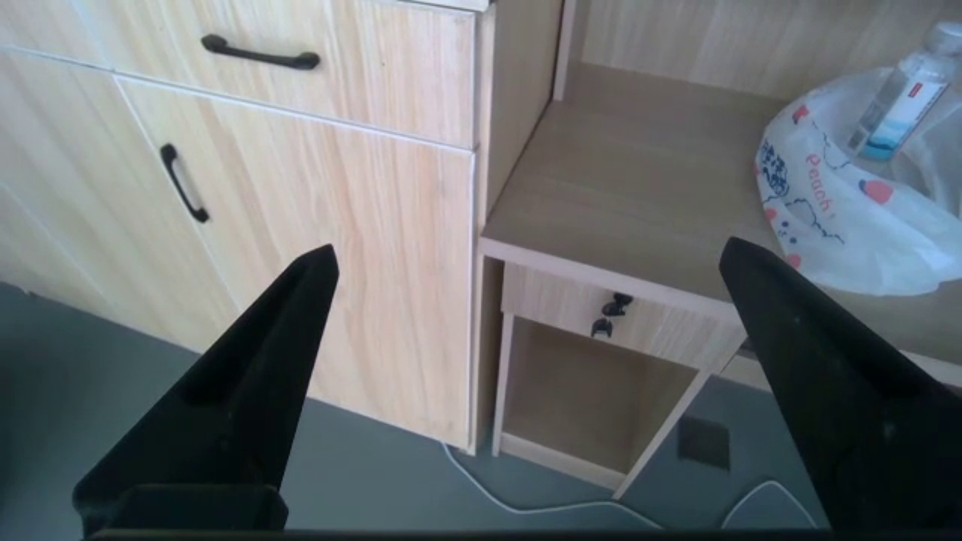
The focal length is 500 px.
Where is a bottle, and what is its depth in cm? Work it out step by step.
Position in the image: (923, 74)
Edges: (891, 75), (929, 106)
Apparent size = sqrt((929 - 891)^2 + (106 - 75)^2) = 49 px
Real size: about 5.1 cm
Depth = focal length * real size / apparent size = 500 * 5.1 / 49 = 52.0 cm
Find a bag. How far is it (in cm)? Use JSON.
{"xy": [869, 238], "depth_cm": 48.2}
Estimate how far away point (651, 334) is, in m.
0.587
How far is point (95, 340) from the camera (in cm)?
118.9
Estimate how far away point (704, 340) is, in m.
0.566
